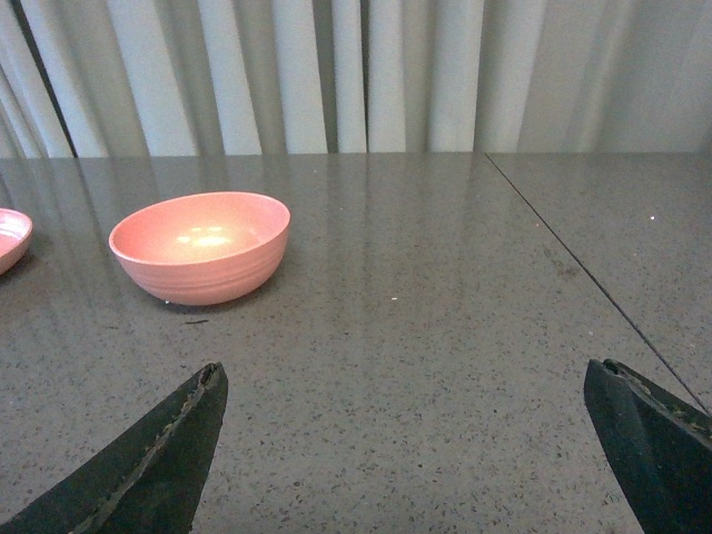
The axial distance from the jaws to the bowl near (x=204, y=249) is 28.1 cm.
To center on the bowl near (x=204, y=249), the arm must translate left.
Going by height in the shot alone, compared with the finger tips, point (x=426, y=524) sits lower.
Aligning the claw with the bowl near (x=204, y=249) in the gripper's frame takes 14.8 cm left and 11.4 cm down.
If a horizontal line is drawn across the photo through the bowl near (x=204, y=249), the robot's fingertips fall below it.
